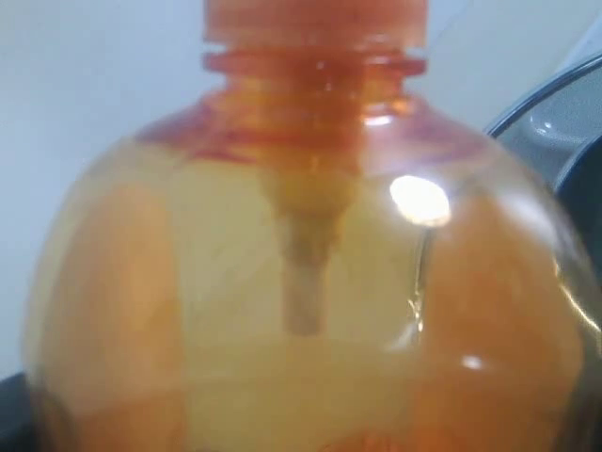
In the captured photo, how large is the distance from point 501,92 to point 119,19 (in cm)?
28.1

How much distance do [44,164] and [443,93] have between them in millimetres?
316

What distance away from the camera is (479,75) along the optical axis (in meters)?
0.399

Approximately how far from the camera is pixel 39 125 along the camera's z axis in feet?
0.896

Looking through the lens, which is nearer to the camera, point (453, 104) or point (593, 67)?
point (593, 67)

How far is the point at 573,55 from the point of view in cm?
35.1

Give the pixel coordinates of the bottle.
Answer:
(301, 282)

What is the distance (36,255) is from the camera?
0.932 feet

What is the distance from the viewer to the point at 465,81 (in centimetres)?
40.5

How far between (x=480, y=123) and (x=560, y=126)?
13.0cm

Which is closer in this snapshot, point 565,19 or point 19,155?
point 19,155

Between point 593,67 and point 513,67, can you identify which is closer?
point 593,67

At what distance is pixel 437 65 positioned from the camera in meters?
0.447

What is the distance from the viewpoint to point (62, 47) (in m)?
0.269

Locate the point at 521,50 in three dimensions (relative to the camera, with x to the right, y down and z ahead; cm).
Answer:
(18.6, -12.9, 39.1)

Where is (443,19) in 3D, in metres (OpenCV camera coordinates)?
(0.150, -0.193, 0.486)

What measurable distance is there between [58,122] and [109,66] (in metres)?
0.045

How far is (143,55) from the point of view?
0.951ft
